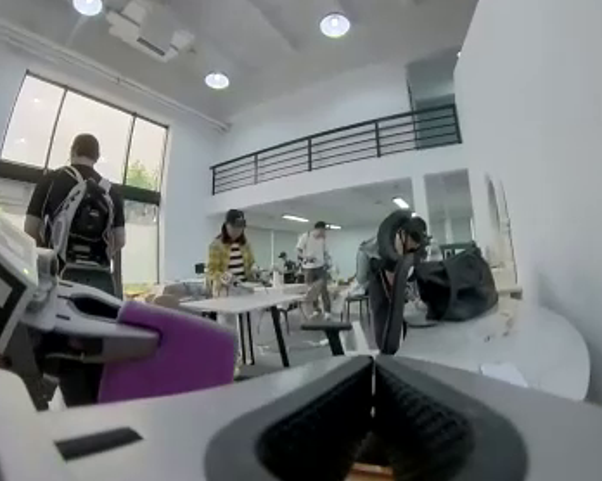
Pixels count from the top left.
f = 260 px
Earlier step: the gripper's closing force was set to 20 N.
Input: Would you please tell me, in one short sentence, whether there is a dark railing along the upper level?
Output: Yes, there is a dark railing along the upper level.
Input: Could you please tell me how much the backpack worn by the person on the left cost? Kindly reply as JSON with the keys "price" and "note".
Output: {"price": null, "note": "I'm sorry, but the price can't be told from the photo."}
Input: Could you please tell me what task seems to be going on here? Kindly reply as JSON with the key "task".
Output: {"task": "several people seem to be working around tables in a large room, though the exact task is unclear"}
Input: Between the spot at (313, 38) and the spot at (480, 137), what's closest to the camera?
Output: Measured from the camera, the closer of the spot at (313, 38) and the spot at (480, 137) is the spot at (480, 137).
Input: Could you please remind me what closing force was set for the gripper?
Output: It was 20 N.
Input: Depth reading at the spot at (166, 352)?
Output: Relative to the camera, the spot at (166, 352) sits at a depth of 0.25 m.
